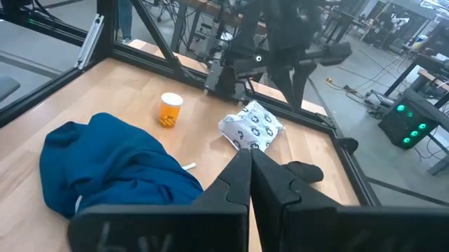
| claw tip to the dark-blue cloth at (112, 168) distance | 23.8 cm |
